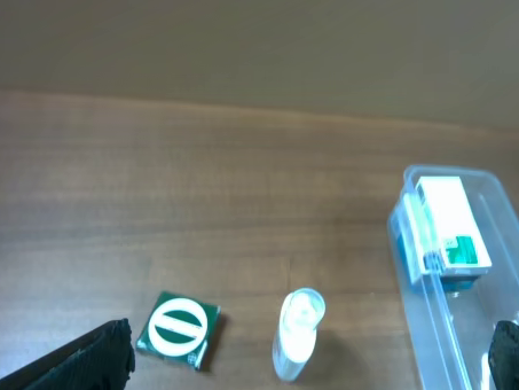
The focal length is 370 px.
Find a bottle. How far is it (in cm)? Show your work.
Location: (304, 305)
Edge pixels: (278, 329), (315, 340)
Size in the image = sqrt((315 - 278)^2 + (340 - 329)^2) = 39 px
Physical size ≈ 3.1 cm
Distance from the camera = focal length * physical size / size in the image = 370 * 3.1 / 39 = 29.4 cm
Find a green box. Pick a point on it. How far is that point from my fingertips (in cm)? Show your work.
Where the fingertips would meet: at (310, 339), depth ≈ 9.5 cm
Green box: at (177, 334), depth ≈ 36.8 cm
Ahead = object depth - fingertip depth = 36.8 - 9.5 = 27.3 cm
Right of the fingertips ≈ -13.5 cm
Down from the fingertips ≈ 9.2 cm
Total distance = sqrt(ahead^2 + right^2 + down^2) = sqrt(27.3^2 + (-13.5)^2 + 9.2^2) = 31.8 cm
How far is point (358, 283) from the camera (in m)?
0.463
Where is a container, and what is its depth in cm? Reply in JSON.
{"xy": [479, 305], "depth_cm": 47.4}
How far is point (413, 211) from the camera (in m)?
0.443
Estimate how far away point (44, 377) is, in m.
0.065
